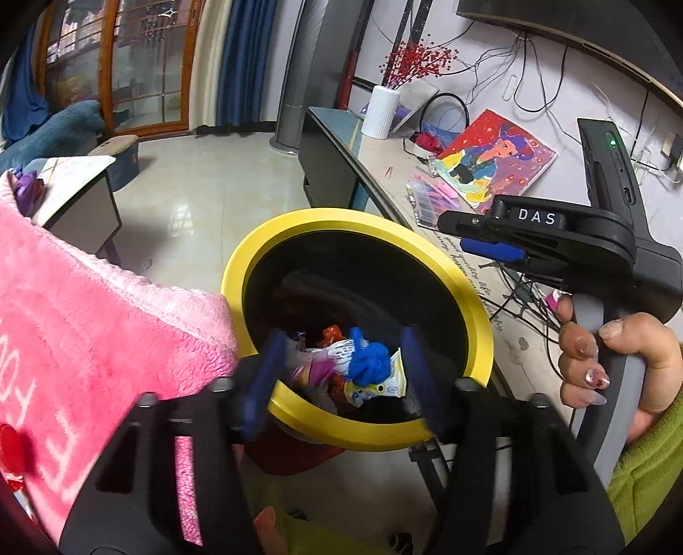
What is the depth value of point (x=322, y=479)?
a. 218.3 cm
b. 104.6 cm
c. 50.2 cm
-> c
What is the depth value of point (x=533, y=317)?
a. 76.7 cm
b. 147.4 cm
c. 40.0 cm
-> c
What is the depth value of point (x=190, y=182)?
a. 29.8 cm
b. 118.0 cm
c. 74.6 cm
d. 47.1 cm
-> b
What is the depth value of point (x=526, y=171)?
a. 13.9 cm
b. 27.0 cm
c. 52.5 cm
d. 102.1 cm
-> c
What is the depth value of point (x=179, y=74)?
a. 131.6 cm
b. 666.1 cm
c. 387.9 cm
d. 225.9 cm
-> a
What is the depth value of point (x=453, y=278)?
a. 29.9 cm
b. 12.7 cm
c. 19.5 cm
-> a
Distance, point (x=217, y=391) to point (x=453, y=278)?
a. 55.6 cm
b. 206.4 cm
c. 28.8 cm
d. 107.1 cm
-> c
Tell me how far into the scene point (x=217, y=391) sits, measured from the camera.
a. 1.3 cm
b. 7.3 cm
c. 4.1 cm
d. 2.3 cm
-> b
